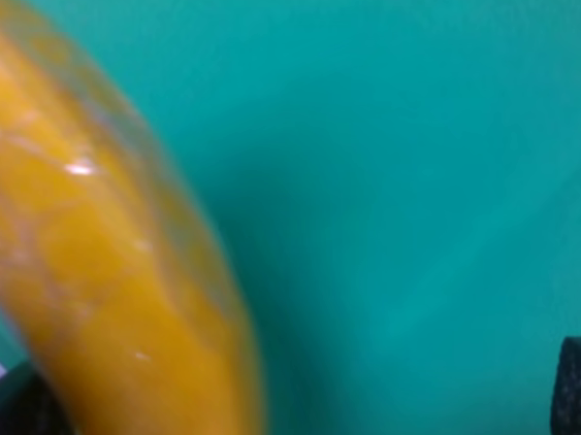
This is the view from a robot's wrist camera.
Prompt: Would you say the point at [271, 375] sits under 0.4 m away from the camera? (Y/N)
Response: Y

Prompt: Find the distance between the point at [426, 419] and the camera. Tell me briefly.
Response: Depth: 0.314 m.

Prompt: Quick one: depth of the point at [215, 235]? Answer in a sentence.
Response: It's 0.295 m away.

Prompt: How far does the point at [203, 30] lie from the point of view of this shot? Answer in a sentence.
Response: I'd estimate 0.283 m.

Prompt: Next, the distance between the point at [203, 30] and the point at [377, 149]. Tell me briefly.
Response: Just about 0.096 m.

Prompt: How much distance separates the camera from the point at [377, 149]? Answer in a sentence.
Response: It's roughly 0.292 m from the lens.

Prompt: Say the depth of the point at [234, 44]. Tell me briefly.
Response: 0.284 m from the camera.

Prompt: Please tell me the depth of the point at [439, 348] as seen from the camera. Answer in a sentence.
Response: Its depth is about 0.308 m.

